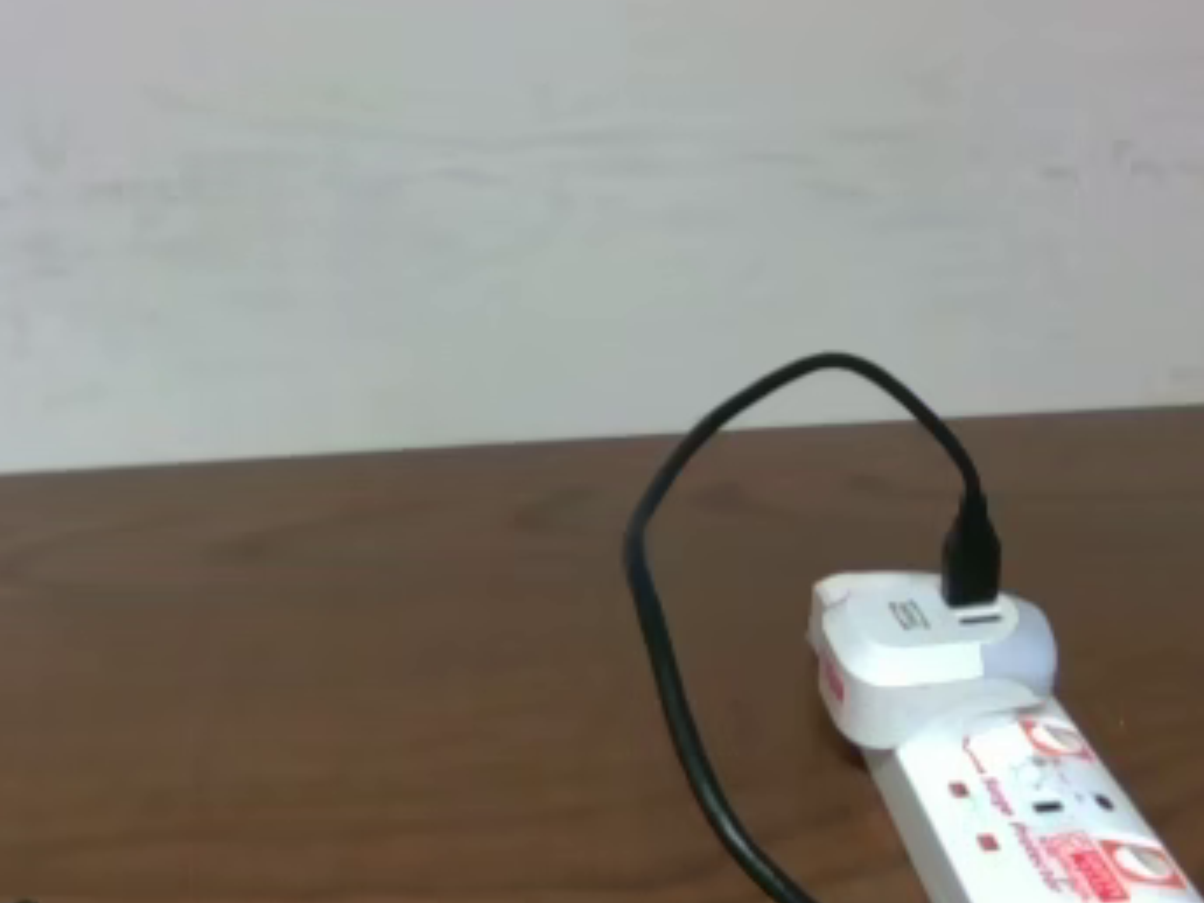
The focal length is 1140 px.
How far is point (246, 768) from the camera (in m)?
0.388
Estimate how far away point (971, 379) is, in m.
0.633
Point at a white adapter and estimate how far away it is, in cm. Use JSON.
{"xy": [1065, 901], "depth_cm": 29.0}
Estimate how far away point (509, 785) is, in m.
0.375
